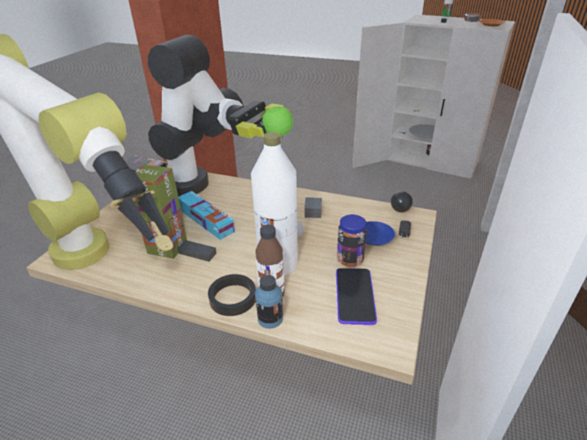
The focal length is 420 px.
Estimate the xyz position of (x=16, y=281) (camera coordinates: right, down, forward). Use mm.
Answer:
(-1342, 297, 2042)

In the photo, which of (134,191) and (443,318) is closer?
(134,191)

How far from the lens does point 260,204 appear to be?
82.5cm

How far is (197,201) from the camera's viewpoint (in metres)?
1.10

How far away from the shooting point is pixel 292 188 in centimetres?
81.3

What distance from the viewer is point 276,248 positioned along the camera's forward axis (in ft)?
2.61

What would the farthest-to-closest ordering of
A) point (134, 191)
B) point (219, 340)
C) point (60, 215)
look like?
point (219, 340), point (60, 215), point (134, 191)

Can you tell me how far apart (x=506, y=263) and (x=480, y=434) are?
32.5 cm

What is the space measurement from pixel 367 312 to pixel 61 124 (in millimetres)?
633

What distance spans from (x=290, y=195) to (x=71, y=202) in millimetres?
473

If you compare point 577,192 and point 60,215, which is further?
point 60,215

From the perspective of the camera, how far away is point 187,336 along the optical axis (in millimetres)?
1748

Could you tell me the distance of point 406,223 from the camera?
3.406 feet

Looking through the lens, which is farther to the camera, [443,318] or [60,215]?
[443,318]

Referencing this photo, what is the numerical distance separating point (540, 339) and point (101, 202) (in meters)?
2.56

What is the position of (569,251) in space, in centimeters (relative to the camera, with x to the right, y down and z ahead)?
(33.4, 3.8, 51.0)

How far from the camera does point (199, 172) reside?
1.24 metres

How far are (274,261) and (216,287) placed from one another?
15.7cm

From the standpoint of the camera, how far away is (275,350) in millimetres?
1683

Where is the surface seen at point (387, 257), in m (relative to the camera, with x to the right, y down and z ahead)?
(0.215, 0.085, 0.967)

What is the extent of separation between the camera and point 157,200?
2.898ft

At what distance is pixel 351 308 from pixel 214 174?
0.67 m

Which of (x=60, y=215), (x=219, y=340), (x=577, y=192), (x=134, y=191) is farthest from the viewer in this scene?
(x=219, y=340)
